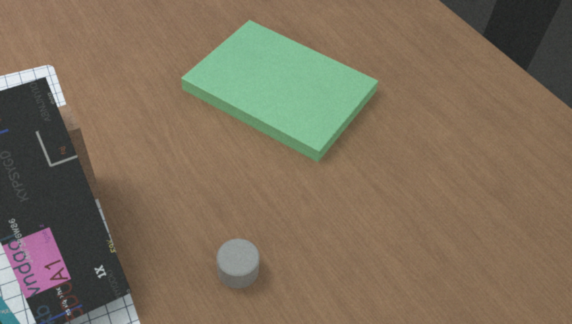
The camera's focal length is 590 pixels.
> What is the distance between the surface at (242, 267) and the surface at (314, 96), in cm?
26 cm
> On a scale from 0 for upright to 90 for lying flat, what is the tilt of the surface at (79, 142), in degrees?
0 deg
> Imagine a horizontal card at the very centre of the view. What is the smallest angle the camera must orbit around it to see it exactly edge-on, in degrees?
51 deg
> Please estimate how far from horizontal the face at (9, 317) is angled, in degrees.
47 deg
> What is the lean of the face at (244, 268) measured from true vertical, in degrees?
90 deg
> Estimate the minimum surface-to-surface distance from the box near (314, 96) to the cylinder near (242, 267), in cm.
15 cm
